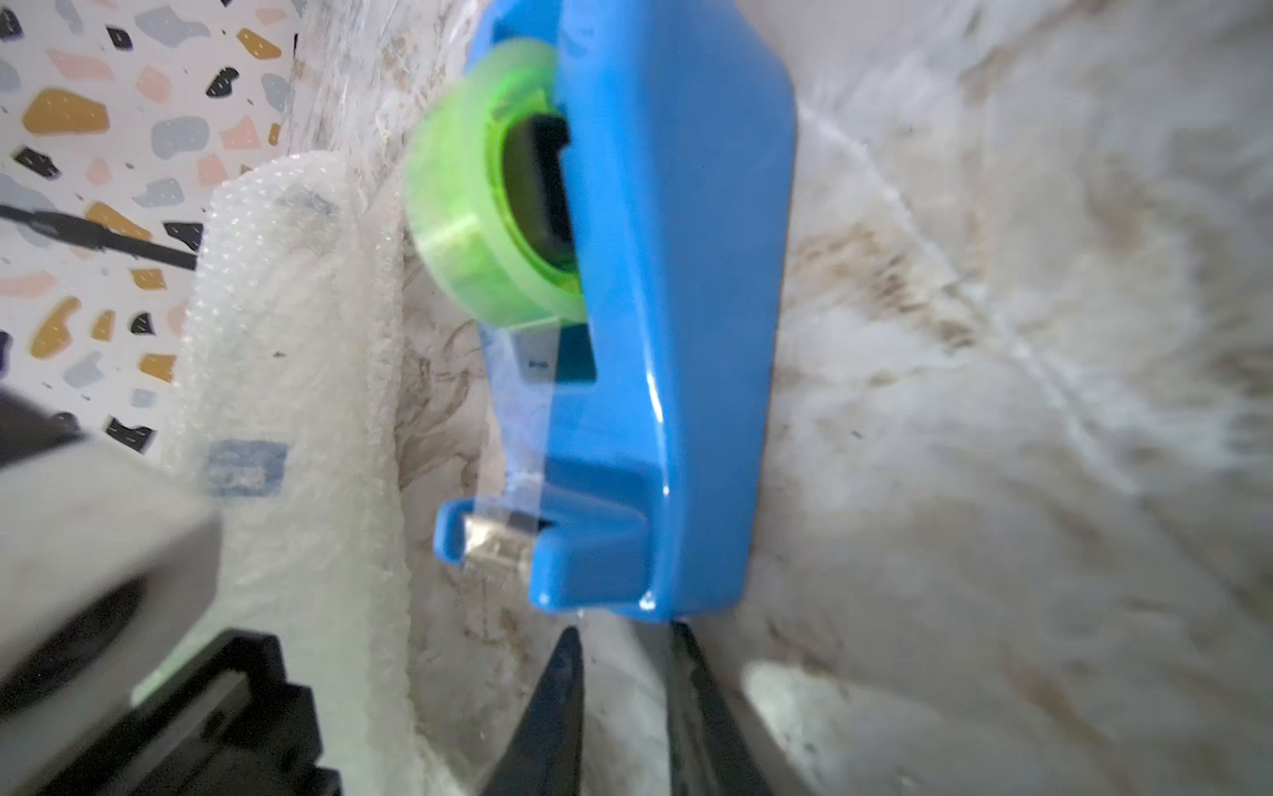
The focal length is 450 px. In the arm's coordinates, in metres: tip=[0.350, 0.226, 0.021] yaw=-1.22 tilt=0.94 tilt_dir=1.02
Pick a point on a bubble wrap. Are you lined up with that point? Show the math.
Bubble wrap: pixel (285, 388)
Where the gripper would land, going straight down: (657, 639)
Offset right in the image ≈ -0.149 m
Offset up in the image ≈ 0.068 m
Image right, in the arm's axes = (cos(yaw), sin(yaw)) = (cos(-1.22), sin(-1.22)) = (0.344, -0.939)
Image up, in the arm's axes = (-sin(yaw), cos(yaw)) = (0.939, 0.344)
Move = offset right * image right + offset up * image up = -0.149 * (0.344, -0.939) + 0.068 * (0.939, 0.344) = (0.013, 0.163) m
New position = tip + move = (0.350, 0.226) + (0.013, 0.163) = (0.363, 0.389) m
Length of the move = sqrt(0.013^2 + 0.163^2) = 0.164 m
Lined up (within 0.02 m)? 0.164 >= 0.02, so no
